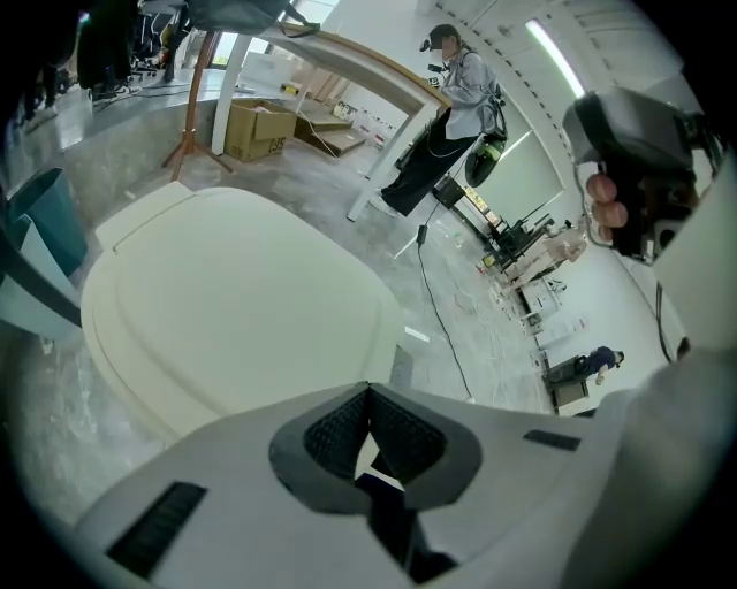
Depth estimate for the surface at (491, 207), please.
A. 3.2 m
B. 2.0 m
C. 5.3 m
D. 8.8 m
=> A. 3.2 m
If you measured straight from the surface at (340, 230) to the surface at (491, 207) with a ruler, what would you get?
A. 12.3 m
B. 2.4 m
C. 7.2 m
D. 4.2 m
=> D. 4.2 m
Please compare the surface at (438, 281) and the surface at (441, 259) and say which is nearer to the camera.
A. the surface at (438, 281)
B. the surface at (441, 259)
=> A. the surface at (438, 281)
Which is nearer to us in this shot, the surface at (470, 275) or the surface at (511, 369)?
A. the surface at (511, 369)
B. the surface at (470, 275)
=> A. the surface at (511, 369)
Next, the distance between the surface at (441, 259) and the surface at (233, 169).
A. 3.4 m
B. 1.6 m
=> B. 1.6 m
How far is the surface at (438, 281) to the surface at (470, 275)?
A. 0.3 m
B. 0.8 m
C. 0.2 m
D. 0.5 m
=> B. 0.8 m
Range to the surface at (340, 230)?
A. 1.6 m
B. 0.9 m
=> B. 0.9 m
